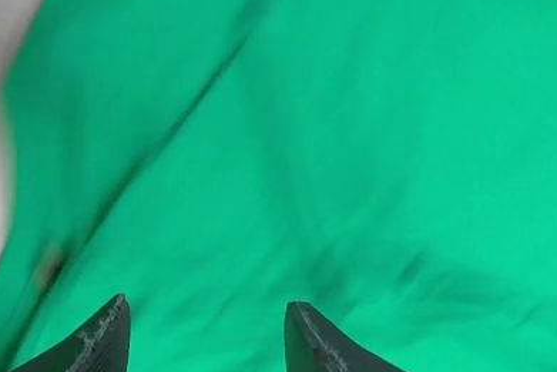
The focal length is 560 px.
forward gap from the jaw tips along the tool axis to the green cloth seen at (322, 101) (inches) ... 5.9
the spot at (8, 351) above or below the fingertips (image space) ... below
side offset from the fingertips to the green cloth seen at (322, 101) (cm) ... right: 5.4
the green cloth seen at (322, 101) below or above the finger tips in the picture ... above
